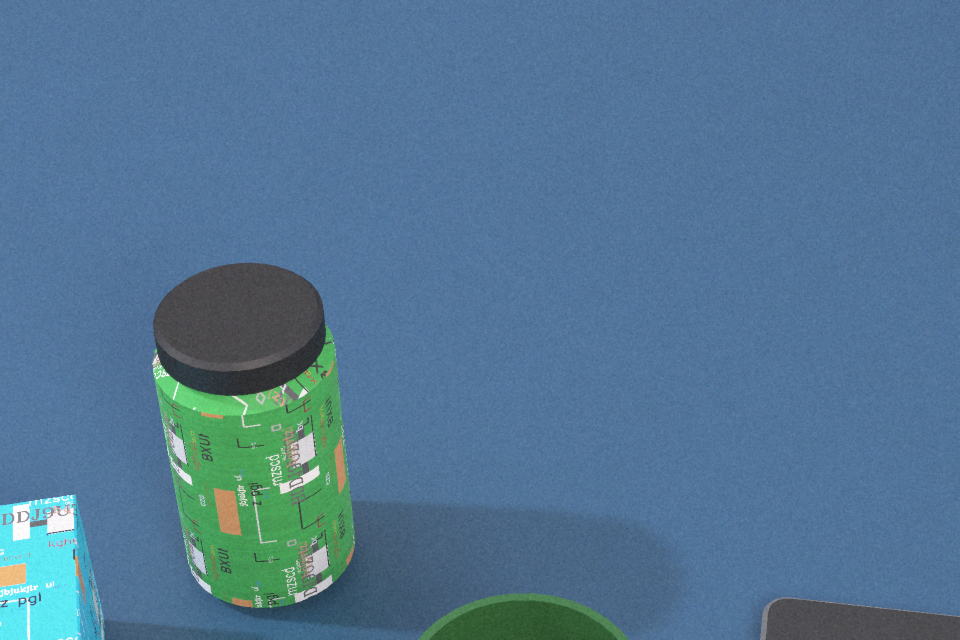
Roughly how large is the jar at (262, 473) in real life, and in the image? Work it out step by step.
True span ≈ 13.2 cm
Edge pixels: (228, 264), (284, 604)
Apparent span = √((284 - 228)² + (604 - 264)²) = 345 px
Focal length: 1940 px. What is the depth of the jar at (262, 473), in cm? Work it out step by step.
Depth = focal length × true span / apparent span = 1940 × 13.2 / 345 = 74.2 cm
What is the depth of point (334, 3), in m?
1.096
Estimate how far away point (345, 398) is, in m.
0.835
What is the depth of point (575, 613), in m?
0.609
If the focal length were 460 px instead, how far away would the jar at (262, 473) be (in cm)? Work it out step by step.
Depth = focal length × true span / apparent span = 460 × 13.2 / 345 = 17.6 cm
